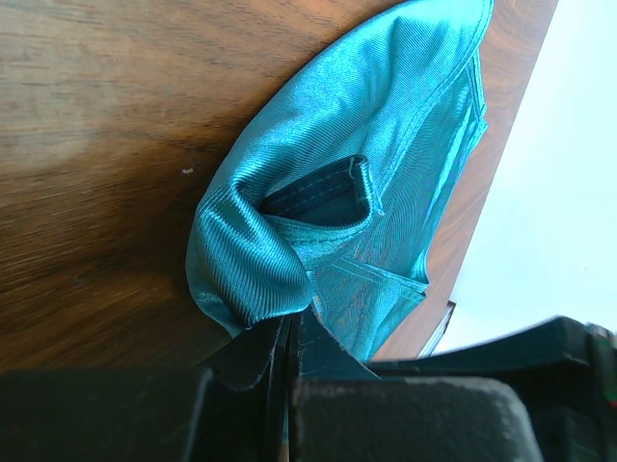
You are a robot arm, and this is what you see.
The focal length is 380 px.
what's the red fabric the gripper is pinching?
it's teal, not red
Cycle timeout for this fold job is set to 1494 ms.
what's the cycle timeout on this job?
1494 ms
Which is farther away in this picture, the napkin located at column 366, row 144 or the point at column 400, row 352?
point at column 400, row 352
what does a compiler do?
It translates source code into a lower-level form, such as machine code, that a computer can run.
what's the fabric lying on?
a brown wood-grain surface
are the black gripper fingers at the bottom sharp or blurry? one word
blurry
